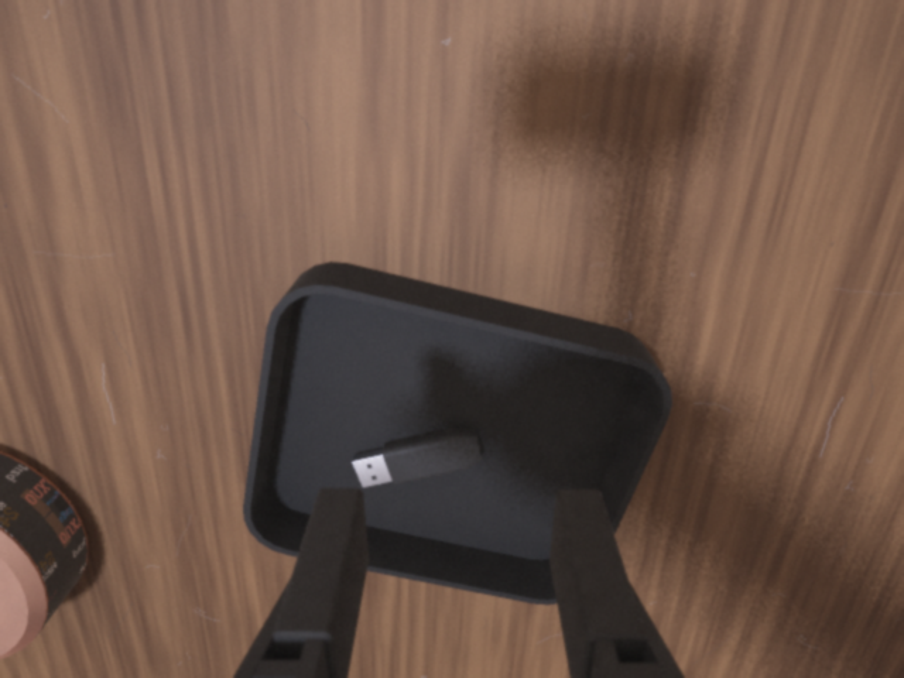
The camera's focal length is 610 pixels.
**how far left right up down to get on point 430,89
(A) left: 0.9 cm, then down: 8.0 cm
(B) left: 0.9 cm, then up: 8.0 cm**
(B) left: 0.9 cm, then up: 8.0 cm

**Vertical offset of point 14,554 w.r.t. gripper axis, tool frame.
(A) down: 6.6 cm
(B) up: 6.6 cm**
(A) down: 6.6 cm

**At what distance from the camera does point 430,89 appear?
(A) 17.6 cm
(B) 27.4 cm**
(A) 17.6 cm

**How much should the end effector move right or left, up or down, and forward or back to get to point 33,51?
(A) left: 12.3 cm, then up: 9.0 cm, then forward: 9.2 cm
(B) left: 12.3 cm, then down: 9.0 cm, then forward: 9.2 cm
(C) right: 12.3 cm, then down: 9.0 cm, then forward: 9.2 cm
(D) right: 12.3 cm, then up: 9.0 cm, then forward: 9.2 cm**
(A) left: 12.3 cm, then up: 9.0 cm, then forward: 9.2 cm

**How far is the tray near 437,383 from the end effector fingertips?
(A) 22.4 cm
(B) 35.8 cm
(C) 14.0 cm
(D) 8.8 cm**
(D) 8.8 cm

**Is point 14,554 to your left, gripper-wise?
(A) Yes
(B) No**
(A) Yes

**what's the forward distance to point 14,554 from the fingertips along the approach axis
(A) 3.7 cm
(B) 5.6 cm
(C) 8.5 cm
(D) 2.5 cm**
(B) 5.6 cm

